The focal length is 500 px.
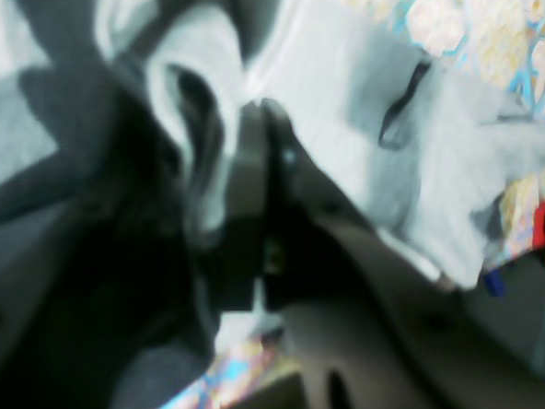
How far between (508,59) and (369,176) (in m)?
0.24

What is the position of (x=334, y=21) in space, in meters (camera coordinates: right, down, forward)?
(0.032, -0.097, 0.262)

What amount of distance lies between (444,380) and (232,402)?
0.24 meters

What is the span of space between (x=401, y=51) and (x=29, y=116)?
242mm

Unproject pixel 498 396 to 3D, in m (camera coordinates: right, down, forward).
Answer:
(0.024, 0.021, 0.059)

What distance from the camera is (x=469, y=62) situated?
0.41 meters

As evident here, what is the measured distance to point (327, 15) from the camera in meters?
0.26

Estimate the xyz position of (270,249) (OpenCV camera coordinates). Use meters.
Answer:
(-0.001, 0.009, 0.103)

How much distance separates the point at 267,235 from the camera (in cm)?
10.3

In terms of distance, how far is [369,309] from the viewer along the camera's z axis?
0.240 ft

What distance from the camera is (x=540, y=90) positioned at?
0.56 metres

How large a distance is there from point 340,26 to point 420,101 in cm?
9.0

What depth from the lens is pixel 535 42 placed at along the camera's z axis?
513mm

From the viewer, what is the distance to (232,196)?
10.0 cm

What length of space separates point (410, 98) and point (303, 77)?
10.0 centimetres

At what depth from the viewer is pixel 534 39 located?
507 mm

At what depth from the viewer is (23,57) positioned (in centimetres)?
14.0
